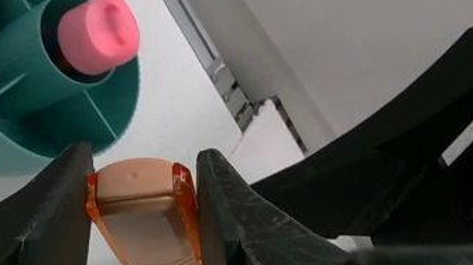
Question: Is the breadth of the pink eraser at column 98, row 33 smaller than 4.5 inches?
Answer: yes

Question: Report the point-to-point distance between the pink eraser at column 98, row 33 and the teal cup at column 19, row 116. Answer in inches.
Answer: around 4.5 inches

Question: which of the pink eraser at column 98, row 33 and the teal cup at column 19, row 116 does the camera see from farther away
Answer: the teal cup

